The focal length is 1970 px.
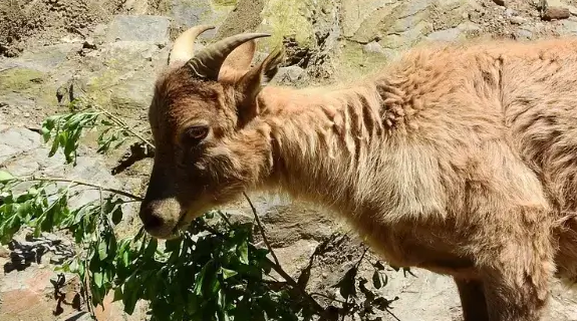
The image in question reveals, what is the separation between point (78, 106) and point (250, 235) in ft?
13.4

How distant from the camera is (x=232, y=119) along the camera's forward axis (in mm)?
11270

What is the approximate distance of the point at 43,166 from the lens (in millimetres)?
14281

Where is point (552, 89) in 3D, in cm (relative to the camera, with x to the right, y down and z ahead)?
(152, -41, 1131)

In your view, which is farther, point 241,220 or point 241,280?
point 241,220

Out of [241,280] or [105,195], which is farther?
[105,195]

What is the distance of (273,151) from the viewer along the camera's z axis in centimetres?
1156

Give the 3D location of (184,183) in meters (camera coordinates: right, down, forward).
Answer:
(-0.60, 0.13, 11.30)

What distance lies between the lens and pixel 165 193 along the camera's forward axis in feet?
36.8

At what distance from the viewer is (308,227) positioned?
50.0 feet

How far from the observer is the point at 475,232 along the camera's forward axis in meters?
10.6

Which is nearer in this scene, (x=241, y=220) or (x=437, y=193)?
(x=437, y=193)

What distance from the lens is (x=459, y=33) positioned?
18210 millimetres

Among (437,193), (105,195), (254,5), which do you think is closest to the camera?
(437,193)

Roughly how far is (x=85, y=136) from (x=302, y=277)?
4067mm

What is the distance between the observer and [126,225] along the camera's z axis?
14.2 m

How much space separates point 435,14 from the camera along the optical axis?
1838cm

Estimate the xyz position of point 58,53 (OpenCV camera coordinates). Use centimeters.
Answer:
(-191, -89, 1639)

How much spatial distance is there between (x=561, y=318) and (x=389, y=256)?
3.77m

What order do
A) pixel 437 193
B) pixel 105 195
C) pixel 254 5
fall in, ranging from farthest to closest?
pixel 254 5 → pixel 105 195 → pixel 437 193

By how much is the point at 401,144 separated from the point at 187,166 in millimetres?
1243

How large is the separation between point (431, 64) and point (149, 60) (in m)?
4.63

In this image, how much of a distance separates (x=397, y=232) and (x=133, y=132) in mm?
1764
